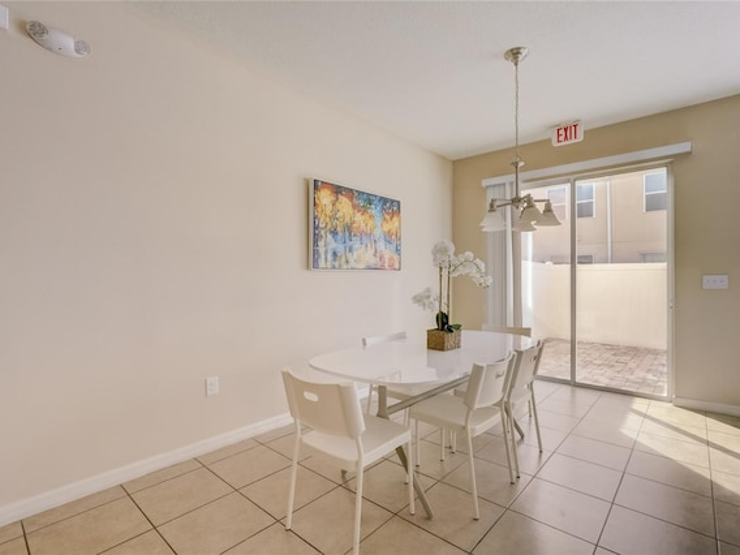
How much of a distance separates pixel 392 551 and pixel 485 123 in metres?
3.55

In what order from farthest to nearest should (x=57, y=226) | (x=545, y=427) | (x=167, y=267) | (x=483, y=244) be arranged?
(x=483, y=244) → (x=545, y=427) → (x=167, y=267) → (x=57, y=226)

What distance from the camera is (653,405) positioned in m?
3.23

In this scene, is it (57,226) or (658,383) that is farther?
(658,383)

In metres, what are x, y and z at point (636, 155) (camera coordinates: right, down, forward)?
(2.54, -1.16, 3.37)

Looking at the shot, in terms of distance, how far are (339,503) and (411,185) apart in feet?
10.6

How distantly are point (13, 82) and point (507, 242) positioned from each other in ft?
13.7

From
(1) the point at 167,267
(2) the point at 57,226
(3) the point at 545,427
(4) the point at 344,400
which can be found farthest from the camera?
(3) the point at 545,427

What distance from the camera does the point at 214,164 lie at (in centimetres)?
258

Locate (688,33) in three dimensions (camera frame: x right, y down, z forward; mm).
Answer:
(2009, -1539, 2210)

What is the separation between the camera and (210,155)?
2.56 metres

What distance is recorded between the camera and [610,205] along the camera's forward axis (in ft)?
12.1

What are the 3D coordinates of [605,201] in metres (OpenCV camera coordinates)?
(2.47, -0.80, 3.71)

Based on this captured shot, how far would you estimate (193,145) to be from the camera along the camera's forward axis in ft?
8.14

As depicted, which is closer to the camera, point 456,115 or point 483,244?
point 456,115

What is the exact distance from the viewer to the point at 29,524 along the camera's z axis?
185 cm

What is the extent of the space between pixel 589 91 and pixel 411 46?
1.64 metres

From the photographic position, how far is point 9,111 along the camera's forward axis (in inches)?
73.2

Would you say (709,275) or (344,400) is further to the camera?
(709,275)

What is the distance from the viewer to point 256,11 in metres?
2.16

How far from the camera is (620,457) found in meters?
2.32

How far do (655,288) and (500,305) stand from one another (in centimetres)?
152

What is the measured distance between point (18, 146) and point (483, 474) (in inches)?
120
